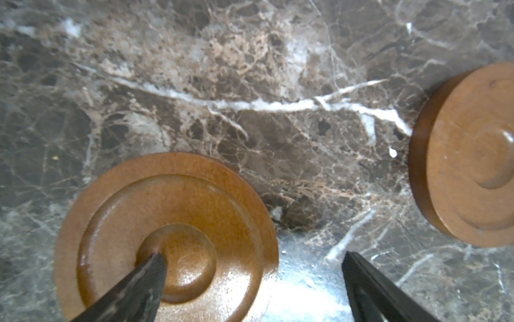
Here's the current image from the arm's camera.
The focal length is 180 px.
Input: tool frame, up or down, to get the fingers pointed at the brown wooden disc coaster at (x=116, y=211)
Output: up
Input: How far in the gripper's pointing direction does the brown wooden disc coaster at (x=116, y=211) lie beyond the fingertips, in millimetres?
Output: approximately 6 millimetres
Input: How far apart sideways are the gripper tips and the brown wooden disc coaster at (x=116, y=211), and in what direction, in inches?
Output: 2.7 inches to the left
